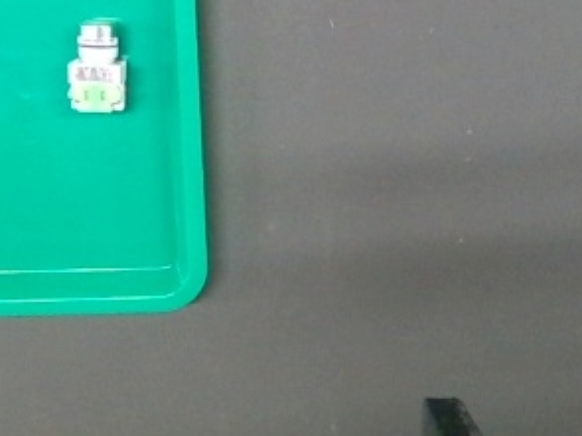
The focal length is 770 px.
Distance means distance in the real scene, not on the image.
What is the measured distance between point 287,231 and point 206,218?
0.06 meters

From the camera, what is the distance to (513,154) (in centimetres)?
58.7

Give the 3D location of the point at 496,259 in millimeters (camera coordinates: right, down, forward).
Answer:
(160, 31, 614)

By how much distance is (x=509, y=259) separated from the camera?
2.015ft

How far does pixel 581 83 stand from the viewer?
1.875 ft

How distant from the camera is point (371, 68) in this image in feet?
1.84

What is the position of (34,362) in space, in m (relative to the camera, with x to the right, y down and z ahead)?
(-0.210, 0.117, 0.623)

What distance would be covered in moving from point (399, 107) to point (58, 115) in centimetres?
25.4

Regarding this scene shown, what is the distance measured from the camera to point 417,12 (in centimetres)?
54.9

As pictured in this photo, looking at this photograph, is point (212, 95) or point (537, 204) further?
point (537, 204)

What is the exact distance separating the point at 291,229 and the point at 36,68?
8.93 inches

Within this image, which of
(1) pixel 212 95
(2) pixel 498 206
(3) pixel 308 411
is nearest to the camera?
(1) pixel 212 95

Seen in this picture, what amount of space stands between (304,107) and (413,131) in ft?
0.28

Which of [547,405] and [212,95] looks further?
[547,405]

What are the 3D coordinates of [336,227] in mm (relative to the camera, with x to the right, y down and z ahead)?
(34, 7, 598)

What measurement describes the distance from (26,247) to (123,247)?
7.6 centimetres

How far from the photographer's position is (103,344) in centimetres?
62.1

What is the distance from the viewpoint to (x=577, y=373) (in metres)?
0.65

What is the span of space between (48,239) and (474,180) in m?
0.33

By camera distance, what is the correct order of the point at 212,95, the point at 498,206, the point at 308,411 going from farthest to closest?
the point at 308,411 > the point at 498,206 > the point at 212,95

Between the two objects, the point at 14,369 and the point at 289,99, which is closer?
the point at 289,99

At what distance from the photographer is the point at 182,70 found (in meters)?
0.52

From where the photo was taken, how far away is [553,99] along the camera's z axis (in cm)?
57.4
